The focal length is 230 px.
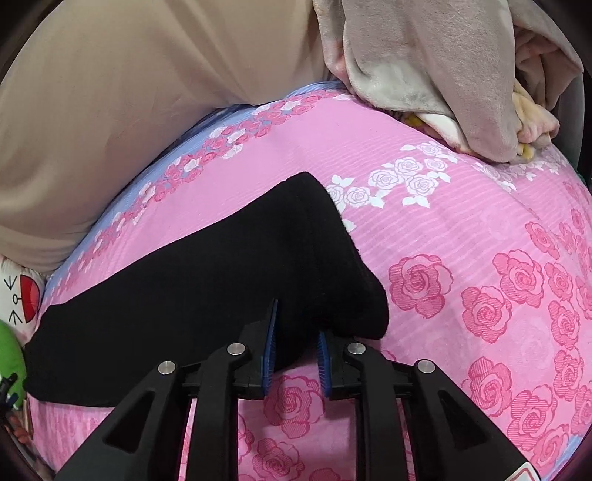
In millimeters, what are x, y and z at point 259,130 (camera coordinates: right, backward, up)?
(-59, -319, 185)

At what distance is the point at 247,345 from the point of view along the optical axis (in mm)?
80

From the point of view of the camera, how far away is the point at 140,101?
0.905 feet

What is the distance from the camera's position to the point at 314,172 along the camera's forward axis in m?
0.204

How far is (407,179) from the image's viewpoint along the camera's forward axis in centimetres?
15.9

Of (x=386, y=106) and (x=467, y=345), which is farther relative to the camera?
(x=386, y=106)

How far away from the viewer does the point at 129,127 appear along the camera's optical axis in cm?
30.3

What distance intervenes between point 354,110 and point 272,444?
1.139 feet

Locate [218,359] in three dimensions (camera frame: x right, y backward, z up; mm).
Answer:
(-27, -70, -38)

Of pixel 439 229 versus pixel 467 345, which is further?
pixel 439 229

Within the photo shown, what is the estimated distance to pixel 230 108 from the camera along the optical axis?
16.02 inches

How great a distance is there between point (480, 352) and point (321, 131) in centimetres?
26.4

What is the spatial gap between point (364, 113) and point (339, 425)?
31.3cm

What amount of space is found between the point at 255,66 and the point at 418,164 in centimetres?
34.1

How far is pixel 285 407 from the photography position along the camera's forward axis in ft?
0.318

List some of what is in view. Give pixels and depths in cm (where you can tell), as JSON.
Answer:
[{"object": "beige cushion", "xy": [111, 129]}, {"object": "black pants", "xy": [207, 281]}, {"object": "grey blanket", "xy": [425, 74], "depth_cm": 19.9}, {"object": "pink rose-print sheet", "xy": [481, 259], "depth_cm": 10.1}]

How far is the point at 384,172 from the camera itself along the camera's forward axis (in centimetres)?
17.2

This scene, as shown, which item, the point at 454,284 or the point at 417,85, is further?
the point at 417,85
